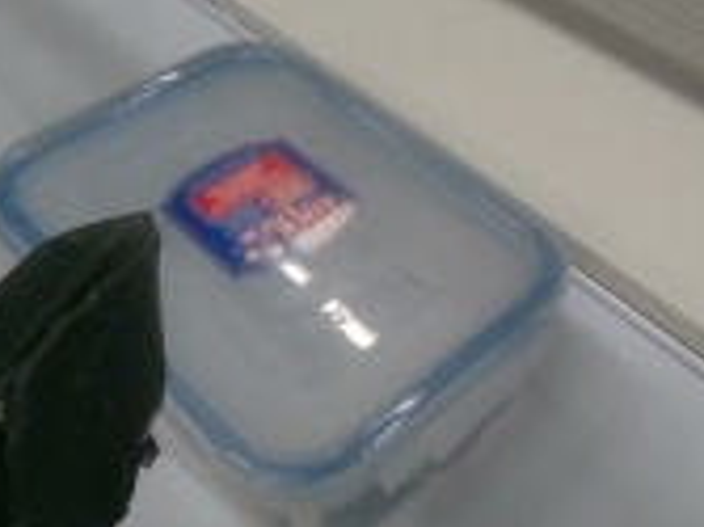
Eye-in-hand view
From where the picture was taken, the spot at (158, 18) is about 13.9 in away.
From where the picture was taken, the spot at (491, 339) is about 7.4 in away.
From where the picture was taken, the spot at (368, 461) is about 6.7 in away.
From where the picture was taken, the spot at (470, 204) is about 8.4 in away.
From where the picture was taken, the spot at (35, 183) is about 8.7 in away.
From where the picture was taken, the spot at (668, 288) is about 9.6 in away.
